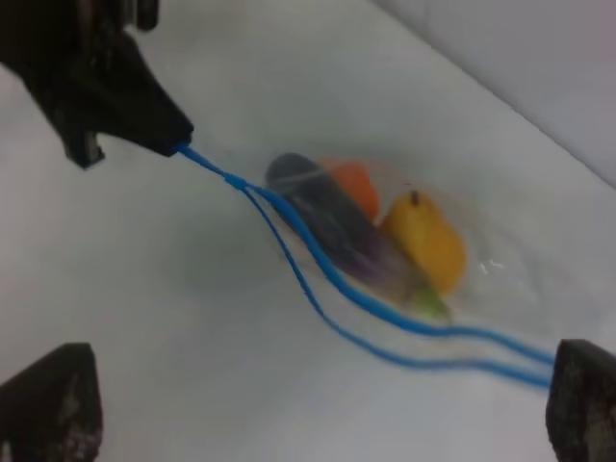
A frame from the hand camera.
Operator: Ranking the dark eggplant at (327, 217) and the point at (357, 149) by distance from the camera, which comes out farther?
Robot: point at (357, 149)
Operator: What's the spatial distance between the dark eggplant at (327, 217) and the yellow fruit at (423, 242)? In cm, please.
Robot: 7.5
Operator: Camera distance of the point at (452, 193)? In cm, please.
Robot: 52.7
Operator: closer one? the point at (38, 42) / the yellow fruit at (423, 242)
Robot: point at (38, 42)
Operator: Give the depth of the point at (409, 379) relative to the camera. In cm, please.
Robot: 44.9
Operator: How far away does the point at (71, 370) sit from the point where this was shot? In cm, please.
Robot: 11.1
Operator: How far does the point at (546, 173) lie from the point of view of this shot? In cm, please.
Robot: 53.9
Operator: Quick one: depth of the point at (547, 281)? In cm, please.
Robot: 49.1
